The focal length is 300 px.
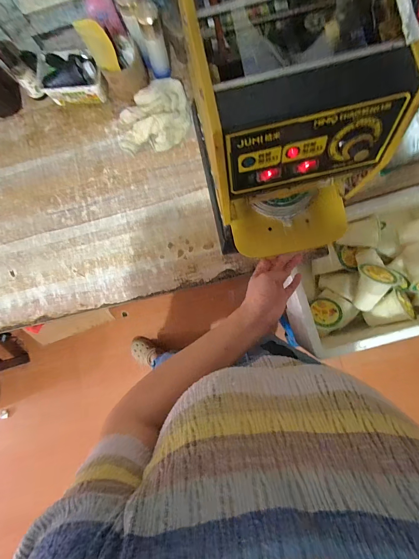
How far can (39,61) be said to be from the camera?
2.201 feet

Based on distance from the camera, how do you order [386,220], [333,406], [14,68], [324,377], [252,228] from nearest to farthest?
[333,406] → [324,377] → [252,228] → [14,68] → [386,220]

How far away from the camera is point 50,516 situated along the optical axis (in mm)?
247

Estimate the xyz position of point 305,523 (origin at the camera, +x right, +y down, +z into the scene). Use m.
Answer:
(0.059, 0.151, 0.186)

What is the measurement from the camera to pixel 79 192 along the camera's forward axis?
71.5 centimetres

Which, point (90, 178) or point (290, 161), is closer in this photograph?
point (290, 161)

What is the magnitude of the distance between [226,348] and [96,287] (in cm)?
38.8

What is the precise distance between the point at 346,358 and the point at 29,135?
4.685ft

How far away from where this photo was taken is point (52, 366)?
57.68 inches

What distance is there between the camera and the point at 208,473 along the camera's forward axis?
22.7 cm

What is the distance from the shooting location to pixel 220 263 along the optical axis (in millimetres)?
674

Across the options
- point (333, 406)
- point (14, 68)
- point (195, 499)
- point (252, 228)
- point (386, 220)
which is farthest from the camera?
point (386, 220)

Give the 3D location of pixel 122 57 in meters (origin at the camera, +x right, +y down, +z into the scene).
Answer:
(-0.186, -0.473, 0.644)

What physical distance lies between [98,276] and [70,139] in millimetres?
338

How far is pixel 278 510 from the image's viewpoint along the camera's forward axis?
195 millimetres

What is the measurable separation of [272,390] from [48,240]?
637mm

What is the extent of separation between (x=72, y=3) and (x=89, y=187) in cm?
34.7

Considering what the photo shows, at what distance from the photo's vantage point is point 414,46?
28.5 centimetres

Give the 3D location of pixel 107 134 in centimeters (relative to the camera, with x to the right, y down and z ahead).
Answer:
(-24.2, -34.4, 71.7)

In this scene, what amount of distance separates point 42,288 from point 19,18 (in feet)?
1.78

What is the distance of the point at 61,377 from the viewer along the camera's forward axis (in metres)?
1.50

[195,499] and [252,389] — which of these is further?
[252,389]

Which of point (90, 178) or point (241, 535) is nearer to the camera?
point (241, 535)
